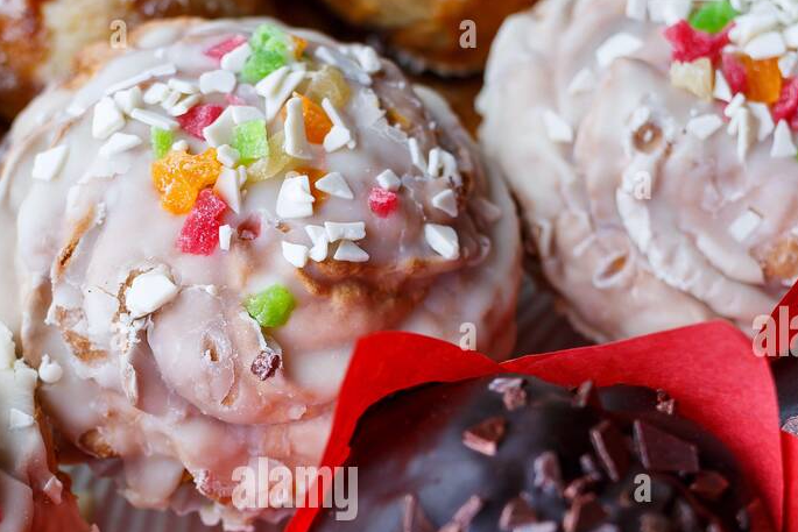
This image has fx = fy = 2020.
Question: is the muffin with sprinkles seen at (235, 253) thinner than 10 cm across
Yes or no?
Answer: Yes

